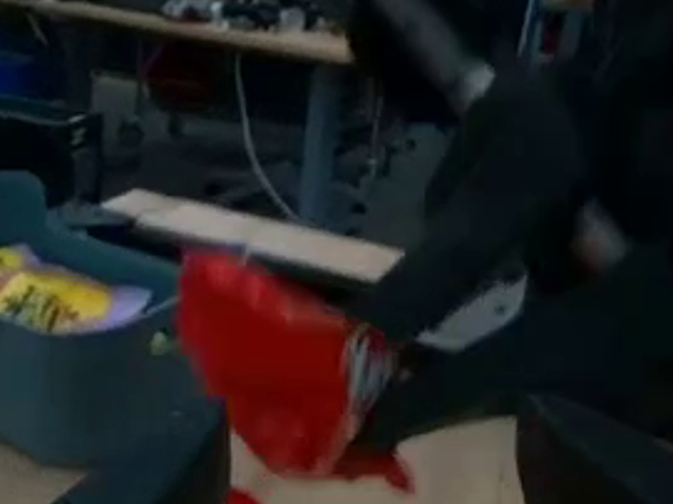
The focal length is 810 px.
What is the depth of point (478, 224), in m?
0.164
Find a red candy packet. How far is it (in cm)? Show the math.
Pixel: (294, 363)
Opposite edges: (255, 454), (332, 309)
Size in the image = √((332 - 255)² + (454 - 309)²) = 164 px
Actual size ≈ 2.7 cm
Distance = focal length × actual size / size in the image = 810 × 2.7 / 164 = 13.3 cm
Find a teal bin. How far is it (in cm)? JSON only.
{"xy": [68, 396], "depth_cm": 34.3}
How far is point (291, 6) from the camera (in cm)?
259.5
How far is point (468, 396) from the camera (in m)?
0.156
